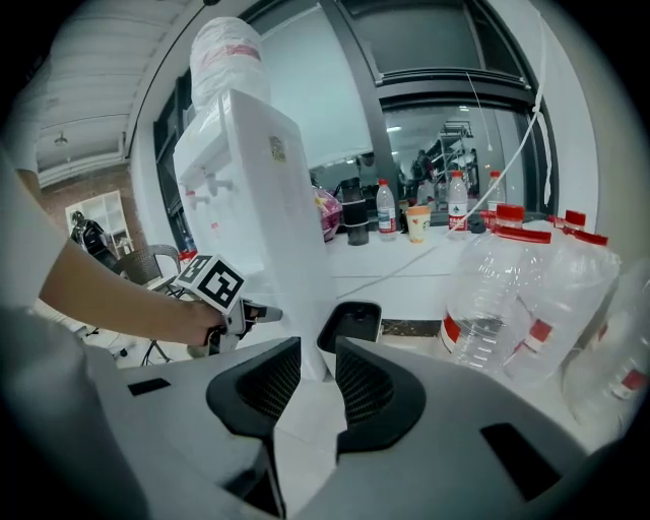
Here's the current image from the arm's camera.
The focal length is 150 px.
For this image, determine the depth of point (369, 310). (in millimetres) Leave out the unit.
535

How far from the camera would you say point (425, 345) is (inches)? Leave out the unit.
19.1

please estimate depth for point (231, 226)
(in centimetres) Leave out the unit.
33.4

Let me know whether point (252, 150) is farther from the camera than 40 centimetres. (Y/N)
N

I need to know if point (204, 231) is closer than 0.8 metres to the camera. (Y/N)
Y

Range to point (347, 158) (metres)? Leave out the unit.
0.708

